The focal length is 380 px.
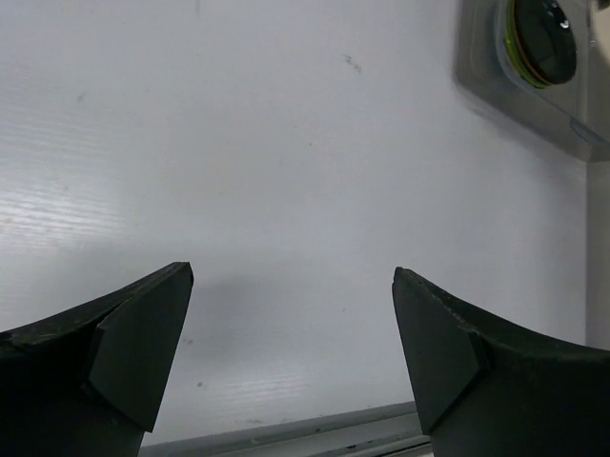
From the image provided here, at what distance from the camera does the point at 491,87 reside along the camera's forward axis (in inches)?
21.53

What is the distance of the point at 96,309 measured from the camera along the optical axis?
0.308ft

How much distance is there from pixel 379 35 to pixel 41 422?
1.576ft

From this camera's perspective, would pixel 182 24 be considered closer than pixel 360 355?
Yes

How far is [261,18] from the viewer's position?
0.364 metres

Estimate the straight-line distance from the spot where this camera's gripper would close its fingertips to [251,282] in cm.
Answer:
20.6

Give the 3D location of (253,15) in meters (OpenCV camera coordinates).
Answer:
(-0.050, -0.210, 0.359)

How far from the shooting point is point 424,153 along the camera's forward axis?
1.546 ft

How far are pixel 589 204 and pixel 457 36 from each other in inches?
16.71

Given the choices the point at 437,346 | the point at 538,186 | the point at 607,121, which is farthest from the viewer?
the point at 607,121

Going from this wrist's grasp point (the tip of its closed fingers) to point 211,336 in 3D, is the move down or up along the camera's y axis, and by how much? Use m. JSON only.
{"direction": "down", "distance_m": 0.075}

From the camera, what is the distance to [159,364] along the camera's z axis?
0.393 ft

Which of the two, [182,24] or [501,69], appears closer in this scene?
[182,24]

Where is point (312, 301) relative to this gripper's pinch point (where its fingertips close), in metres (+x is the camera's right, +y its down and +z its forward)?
(0.013, 0.054, 0.231)

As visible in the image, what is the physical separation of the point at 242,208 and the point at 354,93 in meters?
0.188

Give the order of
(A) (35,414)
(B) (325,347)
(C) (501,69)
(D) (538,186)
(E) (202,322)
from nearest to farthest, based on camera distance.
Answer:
1. (A) (35,414)
2. (E) (202,322)
3. (B) (325,347)
4. (C) (501,69)
5. (D) (538,186)

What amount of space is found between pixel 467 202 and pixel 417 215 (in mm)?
99

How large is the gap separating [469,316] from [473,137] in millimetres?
498

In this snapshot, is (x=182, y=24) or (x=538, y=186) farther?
(x=538, y=186)

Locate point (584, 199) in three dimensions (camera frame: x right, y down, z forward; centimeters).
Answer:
(51.5, -6.0, 68.2)

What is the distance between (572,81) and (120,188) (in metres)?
0.771

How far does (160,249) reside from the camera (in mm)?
309

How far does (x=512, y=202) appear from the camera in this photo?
0.564m

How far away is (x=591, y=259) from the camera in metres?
0.681

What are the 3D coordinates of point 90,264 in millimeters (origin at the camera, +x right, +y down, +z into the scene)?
(-163, 24, 282)

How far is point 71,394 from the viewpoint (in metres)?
0.076

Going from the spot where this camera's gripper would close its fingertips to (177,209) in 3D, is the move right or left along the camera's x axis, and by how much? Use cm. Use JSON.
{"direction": "left", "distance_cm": 10.2}
